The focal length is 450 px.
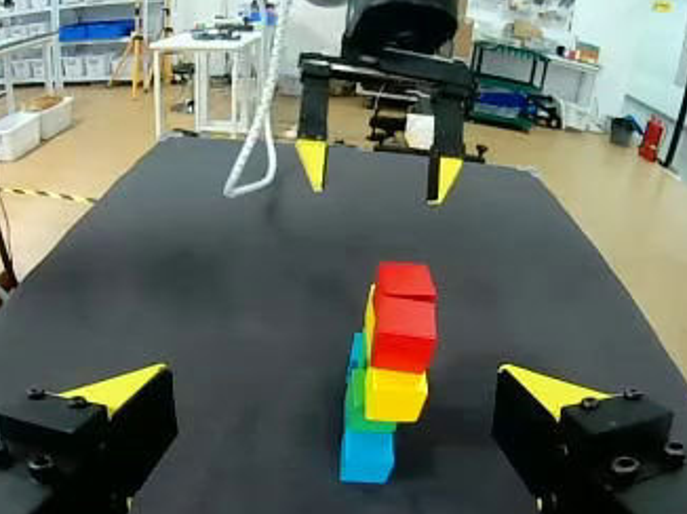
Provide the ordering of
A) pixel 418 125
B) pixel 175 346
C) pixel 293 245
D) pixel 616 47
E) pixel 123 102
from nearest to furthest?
1. pixel 175 346
2. pixel 293 245
3. pixel 418 125
4. pixel 123 102
5. pixel 616 47

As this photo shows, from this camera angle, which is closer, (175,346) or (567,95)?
(175,346)

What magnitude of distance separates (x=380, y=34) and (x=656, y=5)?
5.07 metres

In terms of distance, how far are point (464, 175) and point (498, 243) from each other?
8.08 inches

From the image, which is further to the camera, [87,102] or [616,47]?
[616,47]

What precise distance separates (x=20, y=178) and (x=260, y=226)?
100.61 inches

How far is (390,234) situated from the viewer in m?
0.53

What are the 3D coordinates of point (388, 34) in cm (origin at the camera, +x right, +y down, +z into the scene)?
(3.2, -15.7, 28.7)

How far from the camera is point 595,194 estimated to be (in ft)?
8.82

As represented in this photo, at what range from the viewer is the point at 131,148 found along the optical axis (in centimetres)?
263.8

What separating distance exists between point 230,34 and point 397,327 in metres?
2.53

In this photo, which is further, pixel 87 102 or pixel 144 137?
pixel 87 102

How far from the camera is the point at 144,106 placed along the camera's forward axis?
11.262 ft

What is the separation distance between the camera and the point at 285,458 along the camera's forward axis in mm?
275

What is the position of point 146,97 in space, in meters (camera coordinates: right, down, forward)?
(-1.837, -1.439, 3.652)

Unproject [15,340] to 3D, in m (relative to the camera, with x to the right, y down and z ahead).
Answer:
(-0.288, 0.081, 0.312)

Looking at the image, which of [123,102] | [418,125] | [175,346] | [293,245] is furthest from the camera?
[123,102]

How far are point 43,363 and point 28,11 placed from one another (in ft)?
17.55

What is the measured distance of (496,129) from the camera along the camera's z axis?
3.73 meters

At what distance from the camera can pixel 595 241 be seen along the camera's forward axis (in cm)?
215.8

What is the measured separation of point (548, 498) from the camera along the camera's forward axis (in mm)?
73

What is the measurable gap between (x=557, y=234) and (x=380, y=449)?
0.44 metres

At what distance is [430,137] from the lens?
2.58 m
